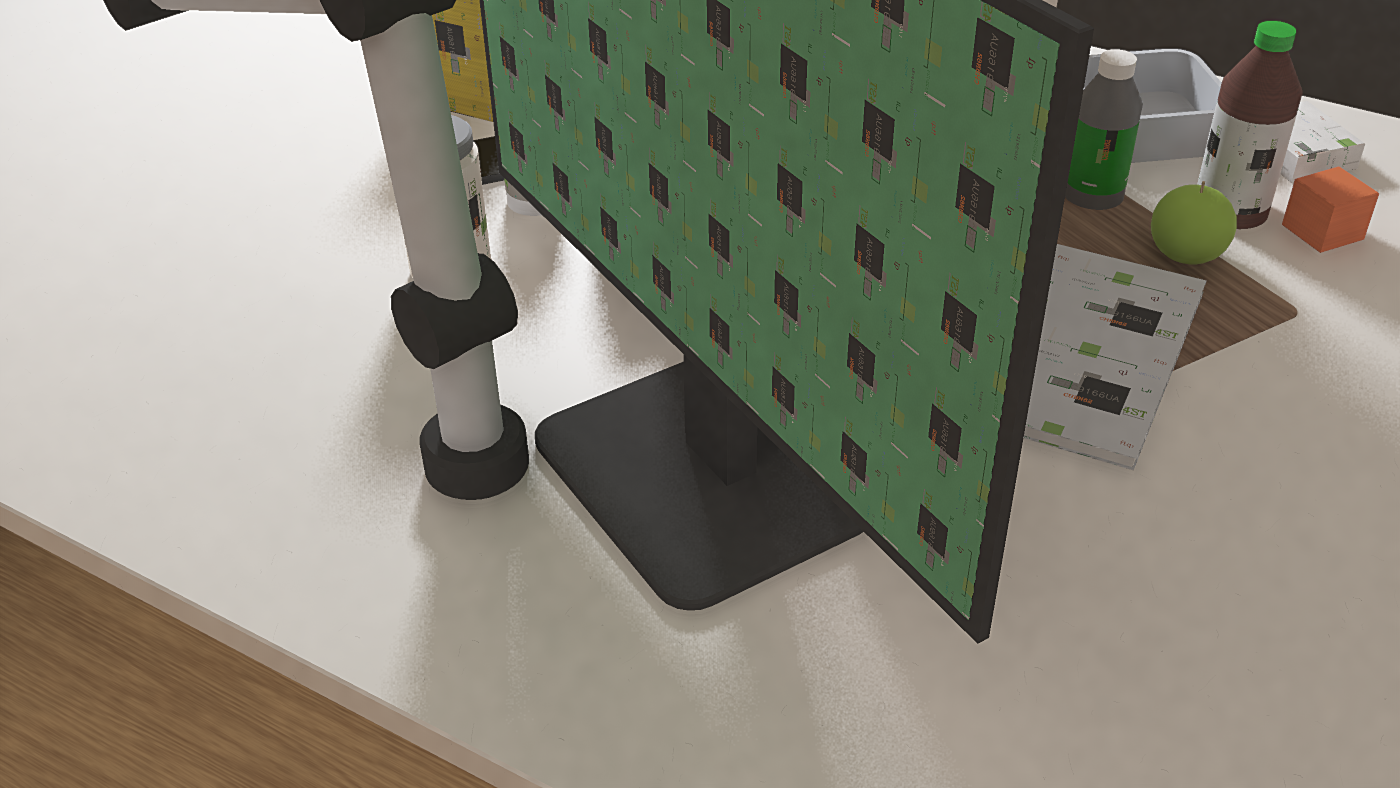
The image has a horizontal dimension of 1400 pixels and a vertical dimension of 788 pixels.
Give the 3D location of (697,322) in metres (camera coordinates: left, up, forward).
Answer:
(0.002, 0.046, 0.959)

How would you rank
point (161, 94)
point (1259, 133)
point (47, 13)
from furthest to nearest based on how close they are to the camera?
point (47, 13), point (161, 94), point (1259, 133)

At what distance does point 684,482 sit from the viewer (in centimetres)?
104.0

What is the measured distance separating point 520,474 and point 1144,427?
1.483 feet

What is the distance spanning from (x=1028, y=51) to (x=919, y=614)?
0.456 meters

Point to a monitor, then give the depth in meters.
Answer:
[801,268], 0.818 meters

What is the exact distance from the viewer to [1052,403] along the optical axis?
1.097 m

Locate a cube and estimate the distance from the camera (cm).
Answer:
(1330,209), 123.9 cm

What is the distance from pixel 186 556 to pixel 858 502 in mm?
466

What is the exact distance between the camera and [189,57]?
1565 millimetres

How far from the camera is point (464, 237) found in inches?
36.77

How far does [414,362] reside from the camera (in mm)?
1164

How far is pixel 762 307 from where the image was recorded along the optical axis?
2.869 ft

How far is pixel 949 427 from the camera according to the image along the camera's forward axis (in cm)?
74.7

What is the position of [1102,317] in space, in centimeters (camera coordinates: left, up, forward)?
(-32.0, 6.1, 117.7)

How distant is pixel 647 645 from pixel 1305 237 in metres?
0.712

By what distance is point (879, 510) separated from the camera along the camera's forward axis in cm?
84.0

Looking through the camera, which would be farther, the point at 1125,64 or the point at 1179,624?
the point at 1125,64

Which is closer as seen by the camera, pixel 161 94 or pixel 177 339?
pixel 177 339
